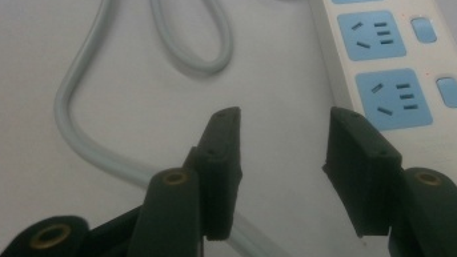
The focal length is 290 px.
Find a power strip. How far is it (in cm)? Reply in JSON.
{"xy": [401, 80], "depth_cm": 15.7}
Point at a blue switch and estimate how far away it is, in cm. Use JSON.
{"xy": [449, 87], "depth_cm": 15.6}
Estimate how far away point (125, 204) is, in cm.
16.0
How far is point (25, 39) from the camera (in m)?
0.204
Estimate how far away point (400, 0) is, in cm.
18.0
